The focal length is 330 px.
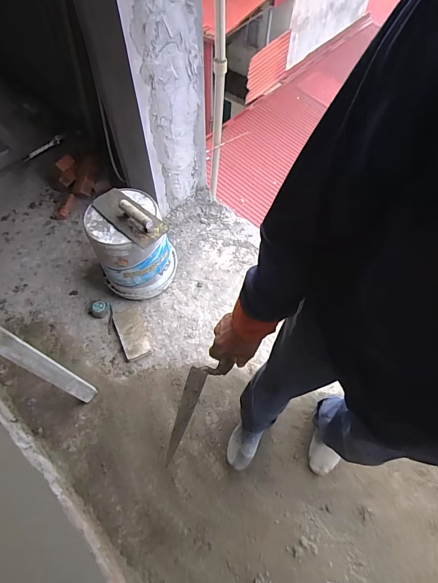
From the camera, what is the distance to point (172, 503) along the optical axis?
1.061m

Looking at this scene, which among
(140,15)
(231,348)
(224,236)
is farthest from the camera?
(224,236)

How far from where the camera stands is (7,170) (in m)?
1.827

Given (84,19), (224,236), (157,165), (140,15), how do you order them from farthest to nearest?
(224,236) > (157,165) > (84,19) > (140,15)

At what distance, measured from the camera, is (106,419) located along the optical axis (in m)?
1.184

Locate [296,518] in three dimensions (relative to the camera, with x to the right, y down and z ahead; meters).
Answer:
(0.236, 0.689, 1.061)

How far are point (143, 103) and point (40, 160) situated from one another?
3.496 ft

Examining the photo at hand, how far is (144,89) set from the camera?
3.490 ft

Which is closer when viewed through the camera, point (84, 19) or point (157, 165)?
point (84, 19)

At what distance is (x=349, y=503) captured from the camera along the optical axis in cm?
107.7

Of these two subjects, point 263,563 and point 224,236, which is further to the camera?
point 224,236

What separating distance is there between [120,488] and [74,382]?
14.19 inches

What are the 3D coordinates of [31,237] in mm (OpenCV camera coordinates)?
(-900, -262, 1567)

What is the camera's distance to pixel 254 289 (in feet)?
1.626

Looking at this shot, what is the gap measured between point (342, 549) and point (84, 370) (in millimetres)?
1008

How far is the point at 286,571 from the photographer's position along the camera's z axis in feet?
3.292

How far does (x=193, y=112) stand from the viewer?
1291 millimetres

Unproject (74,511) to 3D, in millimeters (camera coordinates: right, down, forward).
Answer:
(-398, 601, 943)

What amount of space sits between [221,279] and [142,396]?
0.564 meters

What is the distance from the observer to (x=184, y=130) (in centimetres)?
132.3

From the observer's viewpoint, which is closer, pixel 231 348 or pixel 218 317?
pixel 231 348

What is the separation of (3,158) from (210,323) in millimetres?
1577

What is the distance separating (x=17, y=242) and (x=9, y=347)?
91.1 centimetres
